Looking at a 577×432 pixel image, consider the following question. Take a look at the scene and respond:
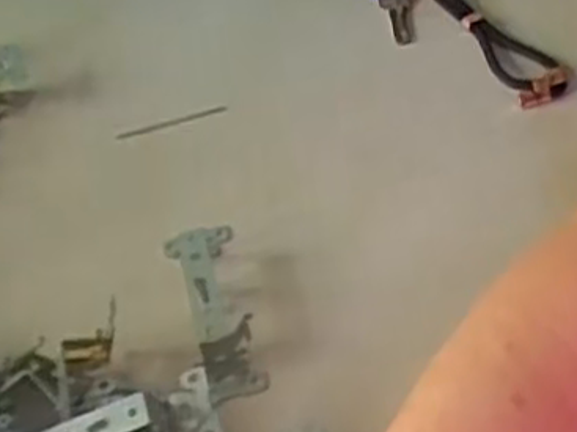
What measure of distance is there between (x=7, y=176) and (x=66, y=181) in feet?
0.107

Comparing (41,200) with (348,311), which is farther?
(41,200)

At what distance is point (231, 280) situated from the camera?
0.527 meters

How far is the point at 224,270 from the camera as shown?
0.532 metres

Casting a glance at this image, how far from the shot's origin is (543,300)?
0.374m

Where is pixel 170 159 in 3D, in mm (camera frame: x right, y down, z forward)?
(-63, -31, 595)

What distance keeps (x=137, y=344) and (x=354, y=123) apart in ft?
0.588

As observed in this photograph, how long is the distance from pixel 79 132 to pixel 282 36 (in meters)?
0.132

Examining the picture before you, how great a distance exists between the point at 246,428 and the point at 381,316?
79 millimetres

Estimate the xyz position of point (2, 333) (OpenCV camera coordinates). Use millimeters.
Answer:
(-137, 57, 547)

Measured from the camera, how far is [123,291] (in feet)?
1.774

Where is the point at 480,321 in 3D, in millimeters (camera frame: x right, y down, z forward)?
(69, 38, 377)

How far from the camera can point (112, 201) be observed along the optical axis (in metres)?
0.570

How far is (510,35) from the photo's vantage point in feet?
2.066

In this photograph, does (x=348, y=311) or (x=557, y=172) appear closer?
(x=348, y=311)

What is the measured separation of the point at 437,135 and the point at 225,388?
192mm

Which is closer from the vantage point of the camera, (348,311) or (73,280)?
(348,311)

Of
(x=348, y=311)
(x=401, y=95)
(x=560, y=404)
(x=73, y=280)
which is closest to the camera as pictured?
(x=560, y=404)

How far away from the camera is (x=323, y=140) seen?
0.591m

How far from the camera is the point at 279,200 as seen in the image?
55.9 cm

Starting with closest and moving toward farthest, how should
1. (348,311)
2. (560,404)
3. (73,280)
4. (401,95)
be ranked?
(560,404) → (348,311) → (73,280) → (401,95)

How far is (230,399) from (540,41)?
0.959ft

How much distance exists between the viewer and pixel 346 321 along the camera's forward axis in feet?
1.627
